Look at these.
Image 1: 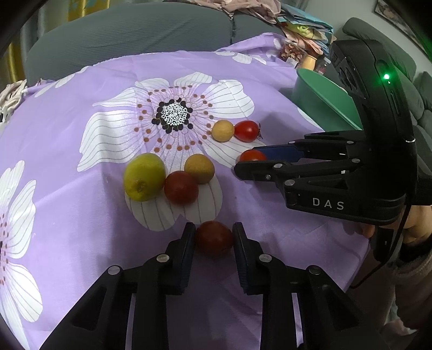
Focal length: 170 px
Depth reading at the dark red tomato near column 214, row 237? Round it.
Around 11 centimetres.
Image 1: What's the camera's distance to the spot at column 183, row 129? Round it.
Around 18 centimetres.
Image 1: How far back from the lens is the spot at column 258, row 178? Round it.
Around 14 centimetres.
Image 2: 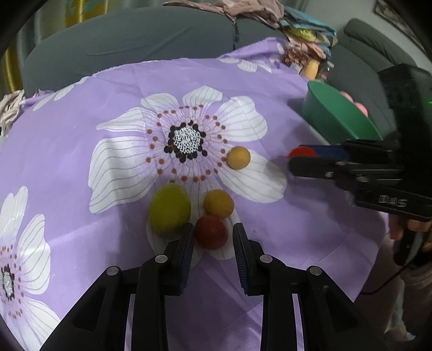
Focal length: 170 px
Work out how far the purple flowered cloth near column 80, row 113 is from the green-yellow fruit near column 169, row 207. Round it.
Around 24 centimetres.
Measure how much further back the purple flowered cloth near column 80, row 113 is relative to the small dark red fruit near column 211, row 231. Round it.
Around 7 centimetres.
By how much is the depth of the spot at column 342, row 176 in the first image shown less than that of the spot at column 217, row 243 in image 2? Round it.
5 centimetres.
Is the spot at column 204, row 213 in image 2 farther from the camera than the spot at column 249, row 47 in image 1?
No.
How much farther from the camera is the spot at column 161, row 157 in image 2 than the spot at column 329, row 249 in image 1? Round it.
5 centimetres.
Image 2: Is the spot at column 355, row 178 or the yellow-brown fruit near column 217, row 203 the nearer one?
The spot at column 355, row 178.
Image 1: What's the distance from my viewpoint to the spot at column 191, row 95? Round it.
Around 19 centimetres.
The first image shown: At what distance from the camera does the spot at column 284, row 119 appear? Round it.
Around 21 centimetres.
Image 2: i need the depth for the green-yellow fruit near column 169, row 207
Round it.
Around 12 centimetres.
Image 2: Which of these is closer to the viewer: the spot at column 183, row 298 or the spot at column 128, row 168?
The spot at column 183, row 298.
